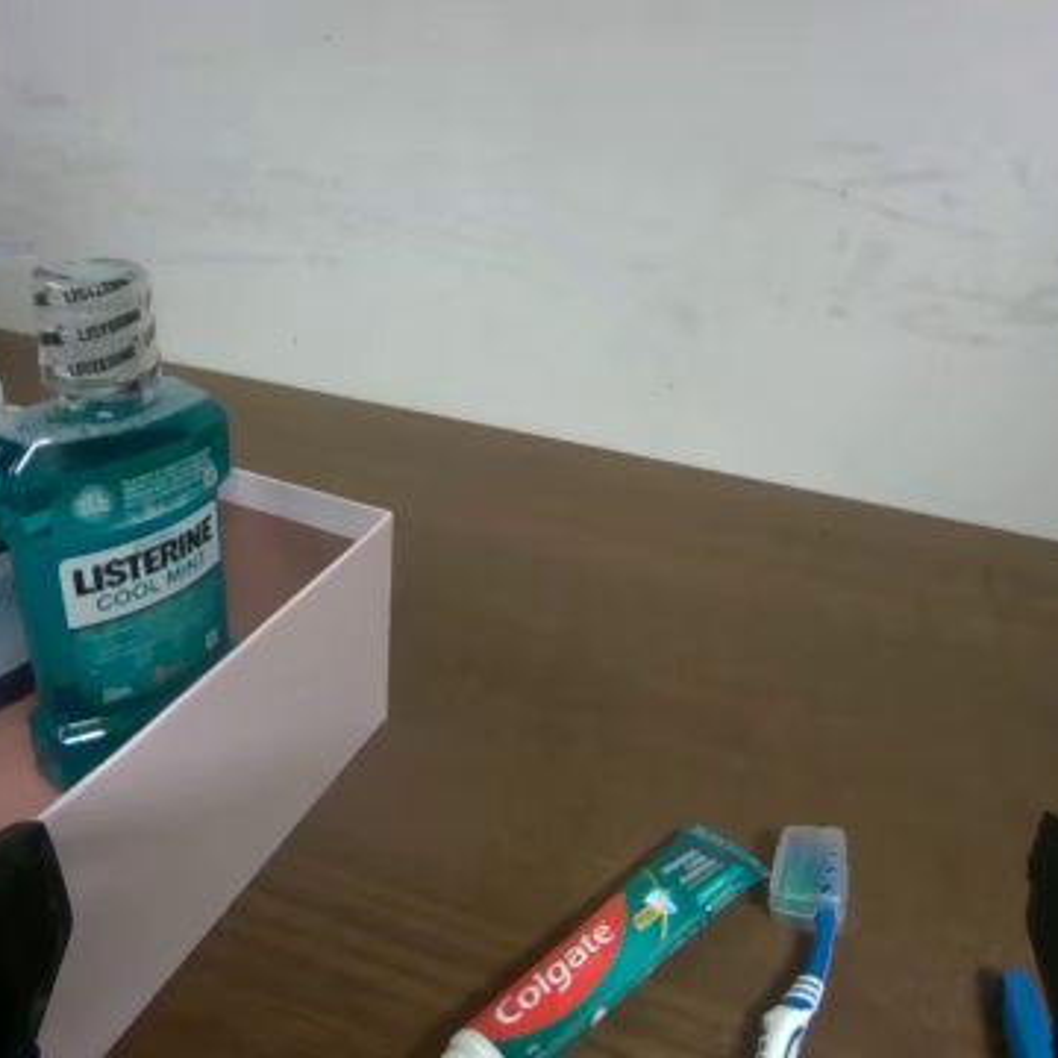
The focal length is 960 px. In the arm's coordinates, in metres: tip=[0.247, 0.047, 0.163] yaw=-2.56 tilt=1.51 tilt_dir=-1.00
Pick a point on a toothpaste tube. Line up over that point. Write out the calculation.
Toothpaste tube: at (703, 868)
Spot straight below the gripper: below the picture
Gap right in the picture ≈ 0.074 m
Gap up in the picture ≈ 0.155 m
Picture right, in the arm's axes = (cos(yaw), sin(yaw)) = (cos(-2.56), sin(-2.56)) = (-0.836, -0.549)
Picture up, in the arm's axes = (-sin(yaw), cos(yaw)) = (0.549, -0.836)
Move = gap right * picture right + gap up * picture up = 0.074 * (-0.836, -0.549) + 0.155 * (0.549, -0.836) = (0.023, -0.170) m
Goal = tip + move = (0.247, 0.047) + (0.023, -0.170) = (0.270, -0.123) m
Distance to move = sqrt(0.023^2 + (-0.170)^2) = 0.172 m
Lined up before moving (within 0.02 m)? 0.172 >= 0.02, so no
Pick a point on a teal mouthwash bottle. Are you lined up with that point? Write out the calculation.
Teal mouthwash bottle: at (104, 468)
Spot straight below the gripper: below the picture
Gap right in the picture ≈ -0.119 m
Gap up in the picture ≈ 0.183 m
Picture right, in the arm's axes = (cos(yaw), sin(yaw)) = (cos(-2.56), sin(-2.56)) = (-0.836, -0.549)
Picture up, in the arm's axes = (-sin(yaw), cos(yaw)) = (0.549, -0.836)
Move = gap right * picture right + gap up * picture up = -0.119 * (-0.836, -0.549) + 0.183 * (0.549, -0.836) = (0.200, -0.088) m
Goal = tip + move = (0.247, 0.047) + (0.200, -0.088) = (0.447, -0.041) m
Distance to move = sqrt(0.200^2 + (-0.088)^2) = 0.219 m
Lined up (within 0.02 m)? 0.219 >= 0.02, so no
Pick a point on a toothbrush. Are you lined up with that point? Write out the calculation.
Toothbrush: at (809, 880)
Spot straight below the gripper: below the picture
Gap right in the picture ≈ 0.109 m
Gap up in the picture ≈ 0.152 m
Picture right, in the arm's axes = (cos(yaw), sin(yaw)) = (cos(-2.56), sin(-2.56)) = (-0.836, -0.549)
Picture up, in the arm's axes = (-sin(yaw), cos(yaw)) = (0.549, -0.836)
Move = gap right * picture right + gap up * picture up = 0.109 * (-0.836, -0.549) + 0.152 * (0.549, -0.836) = (-0.008, -0.187) m
Goal = tip + move = (0.247, 0.047) + (-0.008, -0.187) = (0.239, -0.140) m
Distance to move = sqrt((-0.008)^2 + (-0.187)^2) = 0.187 m
Lined up (within 0.02 m)? 0.187 >= 0.02, so no
